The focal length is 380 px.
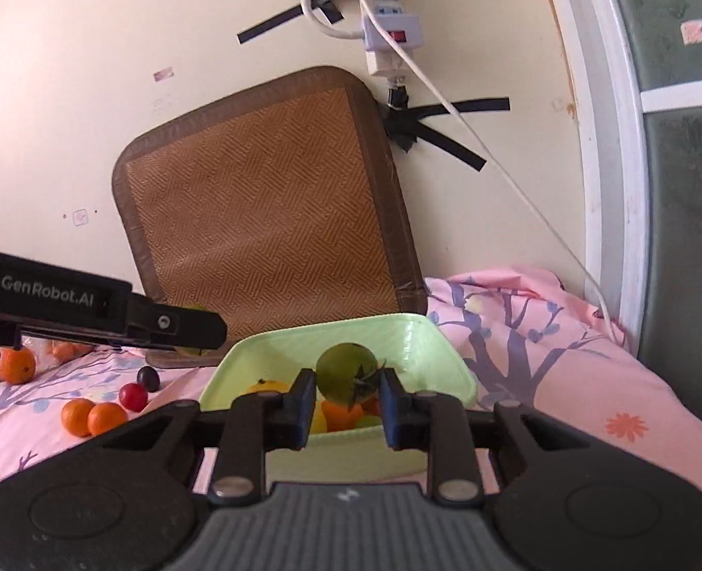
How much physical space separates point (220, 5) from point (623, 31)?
19.91 inches

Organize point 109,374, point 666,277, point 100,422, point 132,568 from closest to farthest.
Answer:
point 132,568
point 100,422
point 666,277
point 109,374

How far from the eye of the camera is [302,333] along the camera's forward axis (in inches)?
13.43

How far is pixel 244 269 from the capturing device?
47.5 cm

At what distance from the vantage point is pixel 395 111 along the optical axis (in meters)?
0.424

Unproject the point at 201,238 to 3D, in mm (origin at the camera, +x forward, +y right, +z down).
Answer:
(476, -198, -63)

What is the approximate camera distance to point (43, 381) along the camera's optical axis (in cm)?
39.1

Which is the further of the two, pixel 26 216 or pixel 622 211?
pixel 26 216

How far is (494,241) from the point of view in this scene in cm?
47.0

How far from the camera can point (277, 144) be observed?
43.3 centimetres

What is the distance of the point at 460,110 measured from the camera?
427 mm

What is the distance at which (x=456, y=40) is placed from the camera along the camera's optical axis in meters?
0.401

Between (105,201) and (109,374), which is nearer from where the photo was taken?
(109,374)

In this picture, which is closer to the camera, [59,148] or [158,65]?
[158,65]

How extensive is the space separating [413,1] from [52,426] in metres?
0.650

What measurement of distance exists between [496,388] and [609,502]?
0.251 meters

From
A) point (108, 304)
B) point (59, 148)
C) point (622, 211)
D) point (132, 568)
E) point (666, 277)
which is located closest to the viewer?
point (132, 568)

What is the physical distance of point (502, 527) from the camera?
0.149 ft

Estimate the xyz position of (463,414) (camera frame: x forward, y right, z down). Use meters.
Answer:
(0.086, 0.027, 0.031)

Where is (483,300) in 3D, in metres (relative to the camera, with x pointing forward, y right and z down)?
(0.431, 0.156, 0.017)

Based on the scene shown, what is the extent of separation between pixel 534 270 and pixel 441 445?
43.5cm

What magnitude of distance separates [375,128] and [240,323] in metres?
0.299

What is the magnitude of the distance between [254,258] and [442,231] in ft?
0.786
